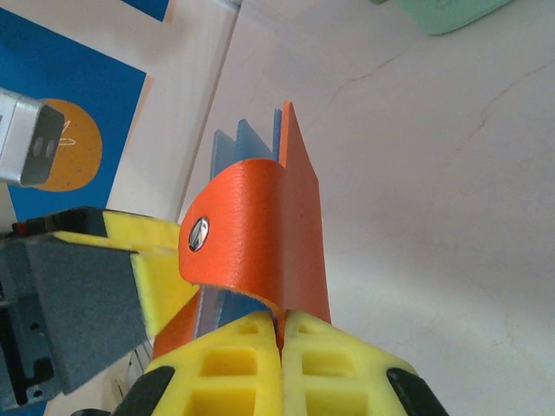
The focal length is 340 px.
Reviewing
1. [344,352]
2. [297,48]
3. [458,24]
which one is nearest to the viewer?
[344,352]

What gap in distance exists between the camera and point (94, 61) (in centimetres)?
61.8

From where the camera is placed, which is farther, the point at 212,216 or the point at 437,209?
the point at 437,209

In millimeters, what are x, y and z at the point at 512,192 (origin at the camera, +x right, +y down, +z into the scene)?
(127, -8, 181)

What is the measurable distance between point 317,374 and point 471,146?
189 mm

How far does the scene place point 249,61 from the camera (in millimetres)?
576

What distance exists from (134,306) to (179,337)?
0.89 inches

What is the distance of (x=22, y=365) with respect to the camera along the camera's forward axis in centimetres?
12.6

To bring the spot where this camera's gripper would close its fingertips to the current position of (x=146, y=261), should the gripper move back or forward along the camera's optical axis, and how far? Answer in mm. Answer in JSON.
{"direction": "forward", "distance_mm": 39}

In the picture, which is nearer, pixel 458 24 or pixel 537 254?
pixel 537 254

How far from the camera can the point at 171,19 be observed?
0.686m

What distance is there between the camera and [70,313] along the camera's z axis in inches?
4.87

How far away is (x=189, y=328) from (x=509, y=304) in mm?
155

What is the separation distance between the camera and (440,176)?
220 mm

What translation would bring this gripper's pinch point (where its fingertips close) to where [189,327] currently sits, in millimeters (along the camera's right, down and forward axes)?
(-37, 15, 46)

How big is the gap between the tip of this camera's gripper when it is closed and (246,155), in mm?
52

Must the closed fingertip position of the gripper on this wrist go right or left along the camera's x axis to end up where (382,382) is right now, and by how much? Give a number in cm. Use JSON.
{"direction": "right", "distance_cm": 1.7}

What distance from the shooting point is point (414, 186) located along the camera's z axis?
0.770 ft

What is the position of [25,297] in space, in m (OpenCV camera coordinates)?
(-0.092, 0.033, 0.124)

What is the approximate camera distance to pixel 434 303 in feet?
0.660

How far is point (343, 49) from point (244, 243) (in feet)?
1.078

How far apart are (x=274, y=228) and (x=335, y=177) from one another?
23.2cm

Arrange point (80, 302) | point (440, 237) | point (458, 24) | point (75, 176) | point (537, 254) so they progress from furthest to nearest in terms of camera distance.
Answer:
point (75, 176) > point (458, 24) > point (440, 237) > point (537, 254) > point (80, 302)

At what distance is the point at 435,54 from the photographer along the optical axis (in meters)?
0.248

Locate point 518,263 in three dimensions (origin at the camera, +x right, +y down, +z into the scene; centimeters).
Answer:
(12.2, 2.8, 17.0)

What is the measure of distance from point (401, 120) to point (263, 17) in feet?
1.393

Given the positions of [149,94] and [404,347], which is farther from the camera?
[149,94]
